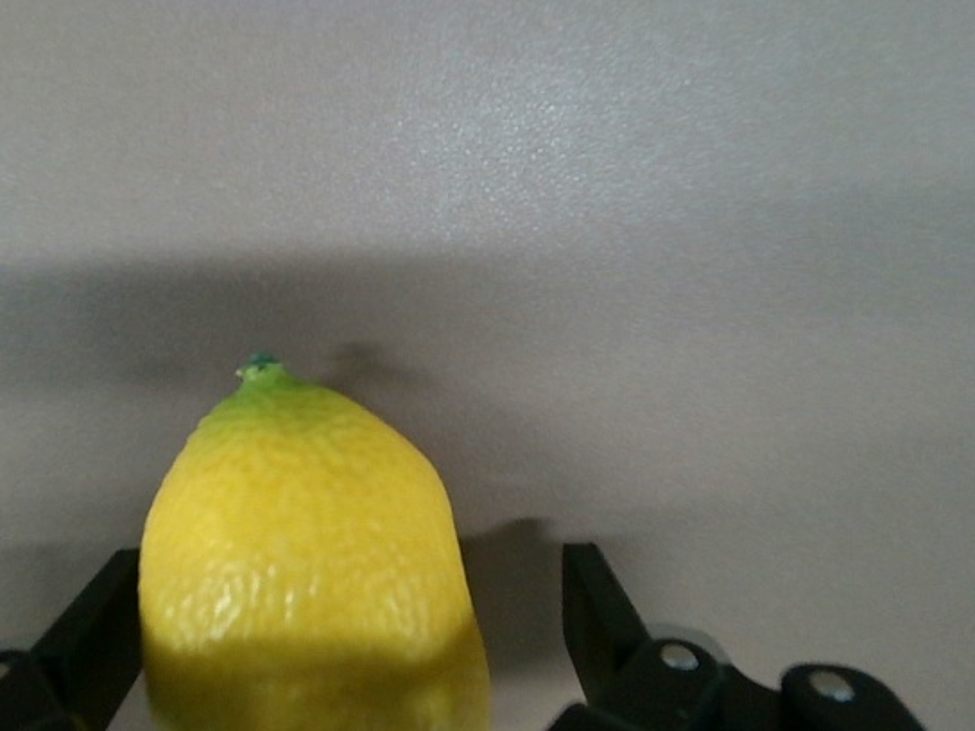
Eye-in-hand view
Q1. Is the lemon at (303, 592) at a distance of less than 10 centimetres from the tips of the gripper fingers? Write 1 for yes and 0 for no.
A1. 1

